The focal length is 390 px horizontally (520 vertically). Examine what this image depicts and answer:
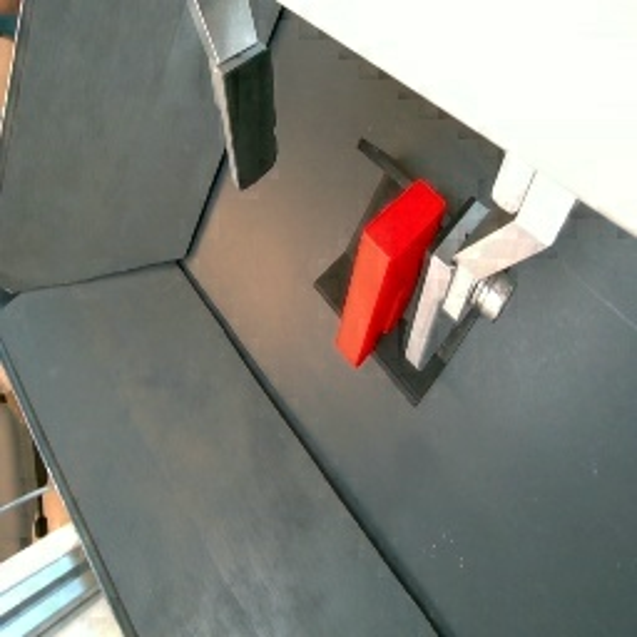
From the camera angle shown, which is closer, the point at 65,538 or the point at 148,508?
the point at 148,508

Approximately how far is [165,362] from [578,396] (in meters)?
0.397

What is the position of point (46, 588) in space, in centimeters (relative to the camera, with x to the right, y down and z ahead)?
(-26.6, 20.3, 38.6)

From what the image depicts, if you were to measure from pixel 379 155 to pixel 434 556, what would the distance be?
0.270m

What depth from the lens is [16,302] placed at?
471 millimetres

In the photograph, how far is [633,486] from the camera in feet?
0.903

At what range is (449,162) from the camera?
32.2cm

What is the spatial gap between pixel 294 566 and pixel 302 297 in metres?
0.197

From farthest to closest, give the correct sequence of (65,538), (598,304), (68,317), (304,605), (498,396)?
(68,317) → (65,538) → (304,605) → (498,396) → (598,304)

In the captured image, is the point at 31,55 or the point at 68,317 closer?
the point at 31,55

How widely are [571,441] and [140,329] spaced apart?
436 millimetres

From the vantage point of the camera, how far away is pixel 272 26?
388 mm

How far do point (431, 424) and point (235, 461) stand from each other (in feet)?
0.652

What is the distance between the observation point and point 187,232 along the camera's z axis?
46.8 centimetres

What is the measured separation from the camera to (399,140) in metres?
0.341

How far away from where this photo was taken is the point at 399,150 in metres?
0.342

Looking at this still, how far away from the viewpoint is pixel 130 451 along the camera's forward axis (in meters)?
0.406

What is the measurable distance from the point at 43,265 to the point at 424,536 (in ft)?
1.602

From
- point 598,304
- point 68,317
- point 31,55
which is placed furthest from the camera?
point 68,317

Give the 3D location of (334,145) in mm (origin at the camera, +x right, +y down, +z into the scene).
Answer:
(22, -125, 373)

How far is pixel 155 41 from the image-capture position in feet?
1.260

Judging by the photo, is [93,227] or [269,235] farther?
[93,227]

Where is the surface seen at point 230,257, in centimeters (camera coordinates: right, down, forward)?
(-9.4, -5.3, 45.1)
